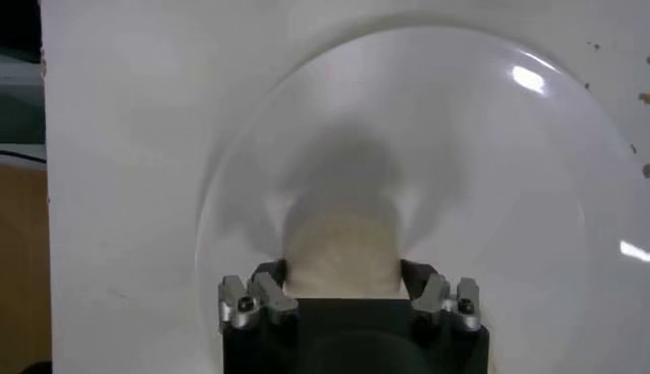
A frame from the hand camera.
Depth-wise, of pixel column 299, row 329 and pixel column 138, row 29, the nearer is pixel column 299, row 329.
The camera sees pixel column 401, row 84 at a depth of 22.8 cm.
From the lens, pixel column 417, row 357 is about 12.5 cm away.
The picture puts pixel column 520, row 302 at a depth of 25.0 cm.
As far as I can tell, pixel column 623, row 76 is 25.5 cm from the camera.
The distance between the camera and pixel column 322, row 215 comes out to 23.2 cm.
